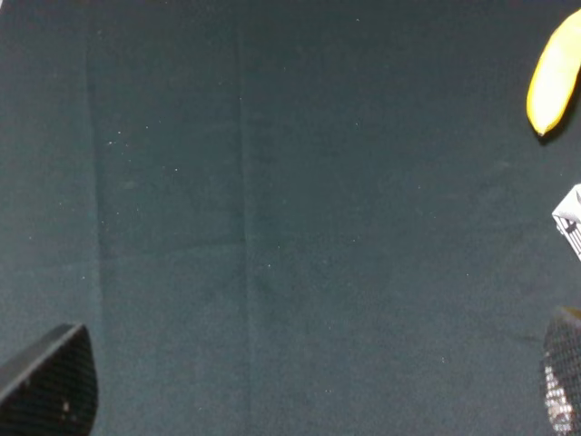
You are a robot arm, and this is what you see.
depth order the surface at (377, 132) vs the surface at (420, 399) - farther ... the surface at (377, 132)
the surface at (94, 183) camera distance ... 41.3 cm
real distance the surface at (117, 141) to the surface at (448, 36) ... 29.9 cm
